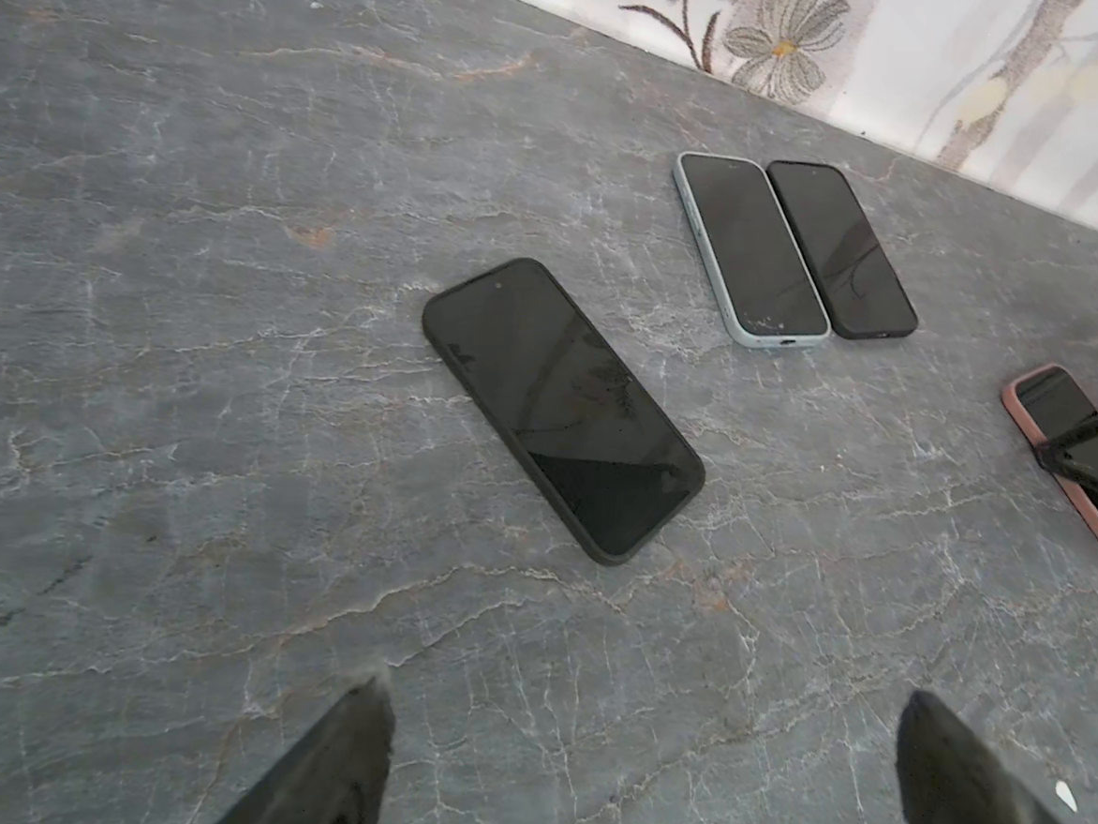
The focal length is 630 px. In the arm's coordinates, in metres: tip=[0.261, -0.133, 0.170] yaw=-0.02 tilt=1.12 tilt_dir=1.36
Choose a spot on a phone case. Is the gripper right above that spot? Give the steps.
Phone case: at (746, 337)
Spot straight below the gripper: (461, 792)
Error right in the image ≈ 0.133 m
Error up in the image ≈ 0.217 m
Image right, in the arm's axes = (cos(yaw), sin(yaw)) = (cos(-0.02), sin(-0.02)) = (1.000, -0.020)
Image up, in the arm's axes = (-sin(yaw), cos(yaw)) = (0.020, 1.000)
Move = error right * image right + error up * image up = 0.133 * (1.000, -0.020) + 0.217 * (0.020, 1.000) = (0.137, 0.214) m
Goal = tip + move = (0.261, -0.133) + (0.137, 0.214) = (0.398, 0.081) m
Length of the move = sqrt(0.137^2 + 0.214^2) = 0.254 m
Lined up (within 0.02 m)? 0.254 >= 0.02, so no
